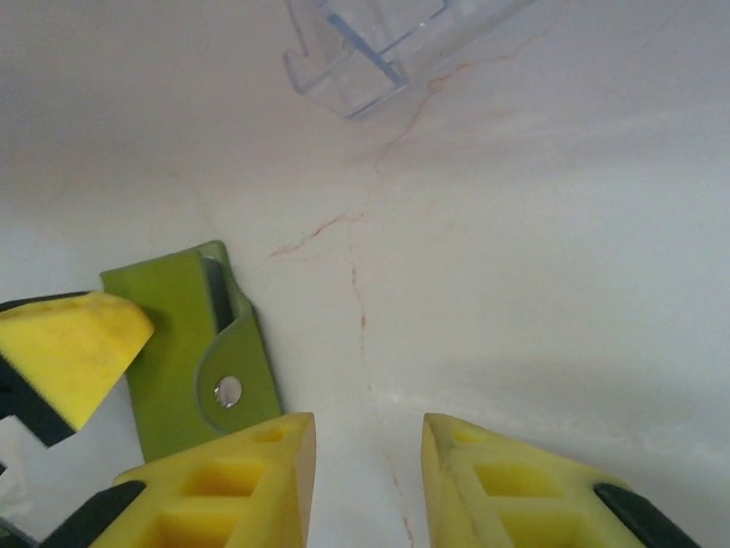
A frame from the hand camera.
Could you work out the distance between the holder at (184,343) and the spot at pixel (546,283), in metres? Answer in a sentence. -> A string stretched from the holder at (184,343) to the spot at pixel (546,283) would measure 0.135m.
Could you work out the distance between the spot at pixel (467,241) and the spot at pixel (272,410), in metres? Answer in a sentence. -> A string stretched from the spot at pixel (467,241) to the spot at pixel (272,410) would measure 0.097m.
Could you work out the distance between the spot at pixel (106,360) and the spot at pixel (511,464), in metres? Answer in a sentence. -> A string stretched from the spot at pixel (106,360) to the spot at pixel (511,464) would measure 0.165m.
Could you work out the distance between the spot at pixel (148,330) and the spot at pixel (308,33), in metres? Answer in a sentence. -> A string stretched from the spot at pixel (148,330) to the spot at pixel (308,33) would measure 0.128m.
Would you say the holder at (184,343) or the spot at pixel (308,33) is farther from the camera? Answer in a sentence. -> Between the holder at (184,343) and the spot at pixel (308,33), the more distant from the lens is the holder at (184,343).
